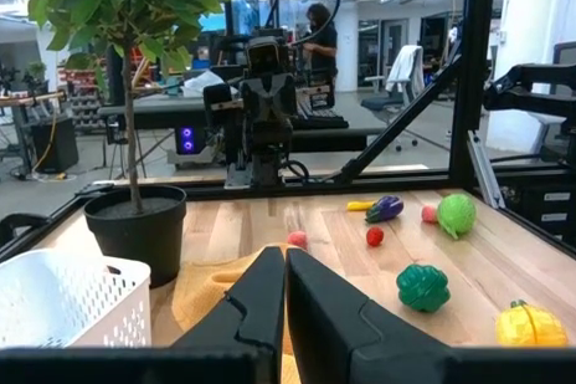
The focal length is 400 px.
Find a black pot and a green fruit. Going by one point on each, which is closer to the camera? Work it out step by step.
Black pot: at (137, 237), depth: about 46.7 cm
Green fruit: at (457, 206), depth: about 58.0 cm
Comparison: 46.7 < 58.0
Closer: black pot
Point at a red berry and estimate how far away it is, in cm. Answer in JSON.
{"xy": [374, 233], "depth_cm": 57.2}
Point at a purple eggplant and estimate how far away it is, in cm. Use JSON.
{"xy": [387, 208], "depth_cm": 64.5}
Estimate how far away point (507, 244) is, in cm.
55.0
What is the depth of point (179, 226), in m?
0.496
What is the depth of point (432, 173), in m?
0.816
